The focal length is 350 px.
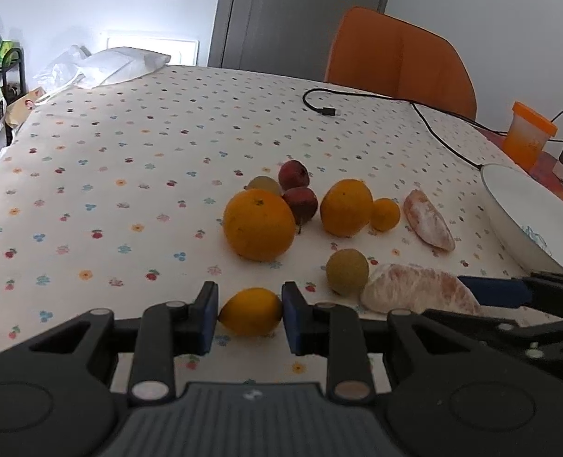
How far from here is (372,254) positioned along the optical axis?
0.23 m

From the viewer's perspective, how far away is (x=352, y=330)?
92 mm

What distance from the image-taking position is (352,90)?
0.56m

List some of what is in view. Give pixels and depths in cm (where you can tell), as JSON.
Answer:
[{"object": "tangerine", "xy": [384, 215], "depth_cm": 24.8}, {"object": "small yellow-orange citrus", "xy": [251, 311], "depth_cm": 14.4}, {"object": "orange-lidded cup", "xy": [529, 135], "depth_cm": 48.9}, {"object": "white bag", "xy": [116, 66], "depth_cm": 34.9}, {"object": "orange chair", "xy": [400, 56], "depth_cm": 78.1}, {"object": "black cable", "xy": [328, 111]}]

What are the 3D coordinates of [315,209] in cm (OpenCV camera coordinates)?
(2.3, -1.3, 23.3)

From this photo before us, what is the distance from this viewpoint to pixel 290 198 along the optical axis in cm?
22.8

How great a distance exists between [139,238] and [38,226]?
0.07 m

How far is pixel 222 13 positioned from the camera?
1402 millimetres

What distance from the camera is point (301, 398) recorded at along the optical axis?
59mm

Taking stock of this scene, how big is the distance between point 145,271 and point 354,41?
0.73 m

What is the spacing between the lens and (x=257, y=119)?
1.190 feet

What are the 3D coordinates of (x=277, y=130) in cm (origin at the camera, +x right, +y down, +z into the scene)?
(-0.4, -10.2, 34.9)

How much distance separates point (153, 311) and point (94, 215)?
0.429 feet

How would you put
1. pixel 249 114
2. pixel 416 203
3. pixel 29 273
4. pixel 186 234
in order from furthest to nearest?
pixel 249 114, pixel 416 203, pixel 186 234, pixel 29 273

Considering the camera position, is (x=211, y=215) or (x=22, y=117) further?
(x=22, y=117)

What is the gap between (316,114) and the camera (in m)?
0.42

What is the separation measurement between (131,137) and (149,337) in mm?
243

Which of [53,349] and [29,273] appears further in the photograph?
[29,273]
